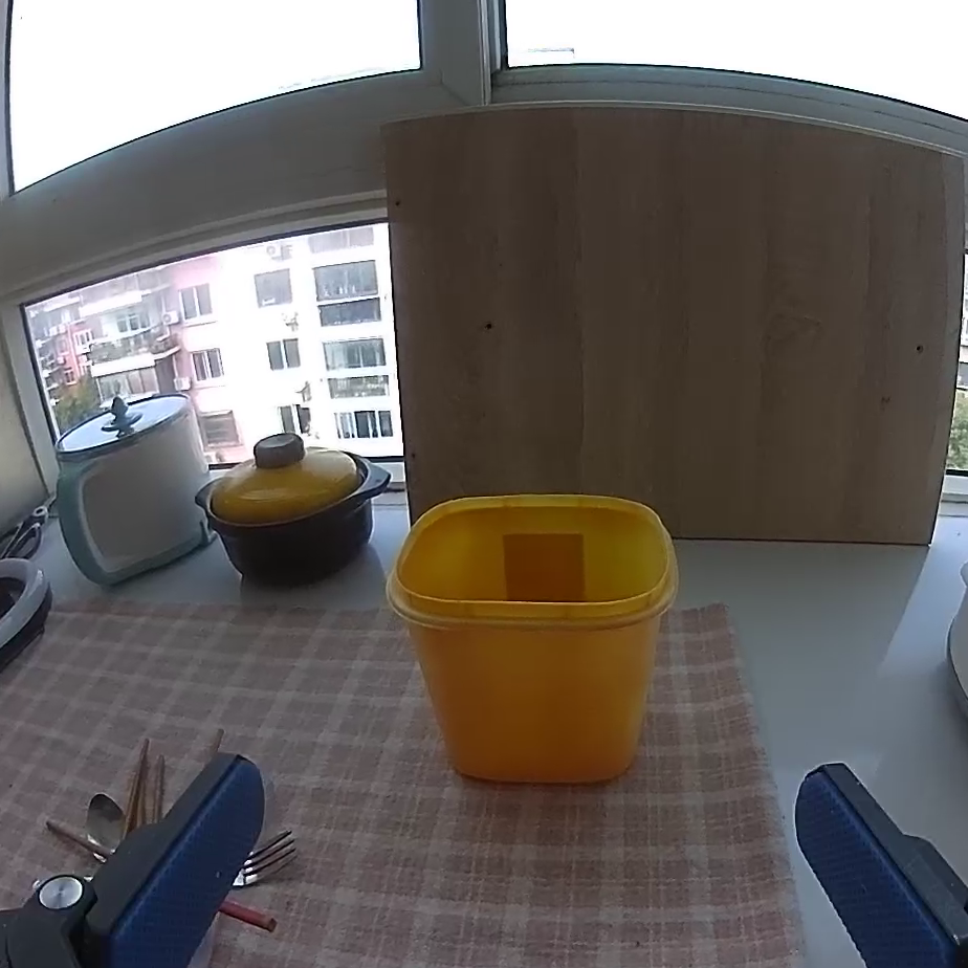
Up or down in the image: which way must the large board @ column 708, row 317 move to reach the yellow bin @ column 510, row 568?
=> down
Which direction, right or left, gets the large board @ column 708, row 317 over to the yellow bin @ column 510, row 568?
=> left
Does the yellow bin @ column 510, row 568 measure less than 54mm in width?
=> no
